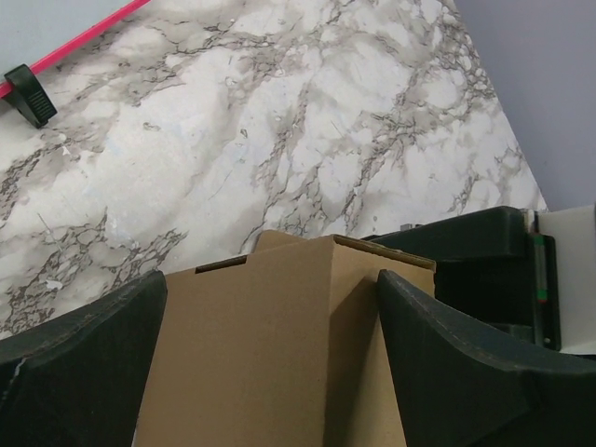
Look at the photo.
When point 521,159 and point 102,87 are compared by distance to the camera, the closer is point 102,87.
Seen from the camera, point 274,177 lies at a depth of three hundred fifty-four millimetres.
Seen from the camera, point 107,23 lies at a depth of two hundred fifty-eight millimetres.
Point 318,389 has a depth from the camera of one hundred twenty-seven millimetres.
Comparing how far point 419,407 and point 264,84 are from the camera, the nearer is point 419,407.
